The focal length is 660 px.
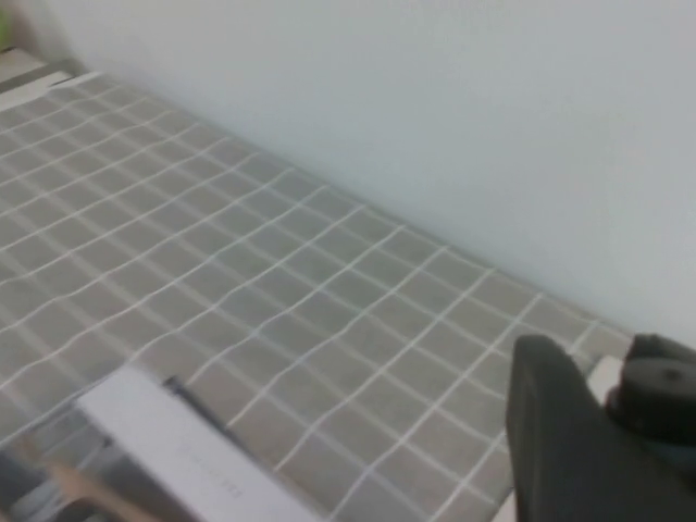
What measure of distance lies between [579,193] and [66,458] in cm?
40.4

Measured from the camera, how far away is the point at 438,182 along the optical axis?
58.9cm

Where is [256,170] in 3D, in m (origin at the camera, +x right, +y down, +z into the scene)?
(-0.090, -0.105, 0.706)

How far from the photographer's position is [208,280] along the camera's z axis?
1.878ft

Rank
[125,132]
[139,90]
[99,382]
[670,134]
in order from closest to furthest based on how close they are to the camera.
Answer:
1. [670,134]
2. [99,382]
3. [125,132]
4. [139,90]

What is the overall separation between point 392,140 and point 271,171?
16.1 cm

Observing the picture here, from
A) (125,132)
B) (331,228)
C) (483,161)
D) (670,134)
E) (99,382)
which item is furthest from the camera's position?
(125,132)

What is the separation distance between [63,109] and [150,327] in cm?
41.8

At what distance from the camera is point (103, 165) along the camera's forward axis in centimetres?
71.0

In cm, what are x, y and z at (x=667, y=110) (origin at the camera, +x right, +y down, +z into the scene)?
(20.9, -10.1, 42.3)

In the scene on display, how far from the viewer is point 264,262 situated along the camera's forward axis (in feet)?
1.936

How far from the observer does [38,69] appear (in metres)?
0.899

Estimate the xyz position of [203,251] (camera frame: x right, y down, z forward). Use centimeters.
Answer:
(-12.4, -1.5, 60.1)

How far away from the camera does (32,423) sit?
44.6 centimetres

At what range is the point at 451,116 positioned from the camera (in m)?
0.539

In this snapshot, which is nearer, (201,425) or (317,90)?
(201,425)

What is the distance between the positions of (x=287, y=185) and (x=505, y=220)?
234mm

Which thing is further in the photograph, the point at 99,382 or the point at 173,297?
the point at 173,297

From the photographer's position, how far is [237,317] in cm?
53.8

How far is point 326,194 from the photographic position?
670 mm

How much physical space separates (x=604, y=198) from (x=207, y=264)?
13.08 inches

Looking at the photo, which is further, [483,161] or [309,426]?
[483,161]

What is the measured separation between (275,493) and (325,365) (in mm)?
118
